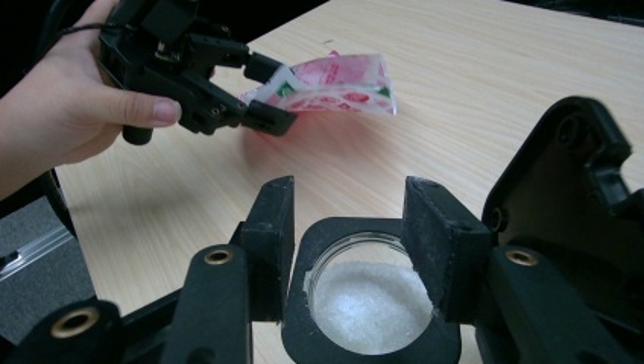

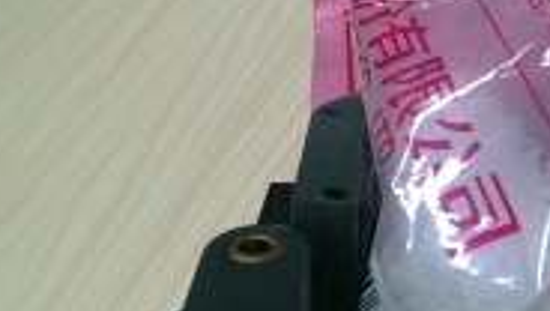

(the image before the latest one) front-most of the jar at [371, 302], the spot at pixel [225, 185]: the jar at [371, 302]
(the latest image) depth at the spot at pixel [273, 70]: 254 mm
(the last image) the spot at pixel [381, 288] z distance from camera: 90 mm
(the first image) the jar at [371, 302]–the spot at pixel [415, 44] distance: 367 mm
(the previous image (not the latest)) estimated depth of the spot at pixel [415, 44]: 426 mm
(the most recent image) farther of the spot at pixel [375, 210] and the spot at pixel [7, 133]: the spot at pixel [7, 133]
